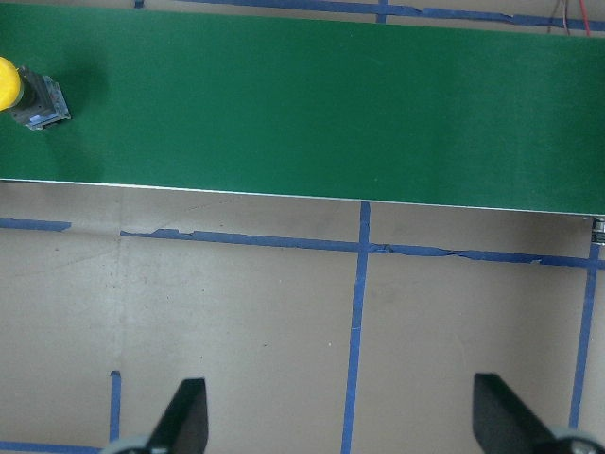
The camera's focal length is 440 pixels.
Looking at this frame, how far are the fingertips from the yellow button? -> 30.8 cm
